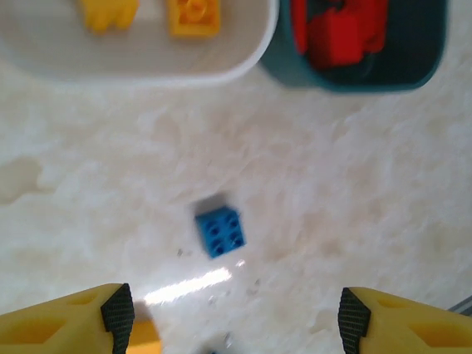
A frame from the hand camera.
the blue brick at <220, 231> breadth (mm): 32
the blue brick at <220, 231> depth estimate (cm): 25.2
